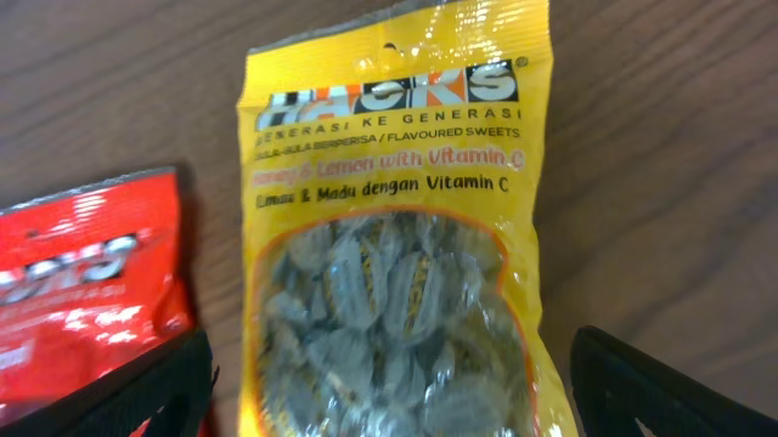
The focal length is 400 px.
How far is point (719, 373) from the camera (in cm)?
12.0
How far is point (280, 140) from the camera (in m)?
0.136
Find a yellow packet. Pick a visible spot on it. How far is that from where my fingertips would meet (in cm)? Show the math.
Where the fingertips would meet: pixel (384, 361), depth ≈ 9.5 cm
Yellow packet: pixel (393, 103), depth ≈ 12.9 cm
Ahead = object depth − fingertip depth = 12.9 − 9.5 = 3.4 cm
Right of the fingertips ≈ 0.3 cm
Down from the fingertips ≈ -7.2 cm
Distance = √(ahead² + right² + down²) = √(3.4² + 0.3² + (-7.2)²) = 8.0 cm
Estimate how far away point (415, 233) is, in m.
0.113
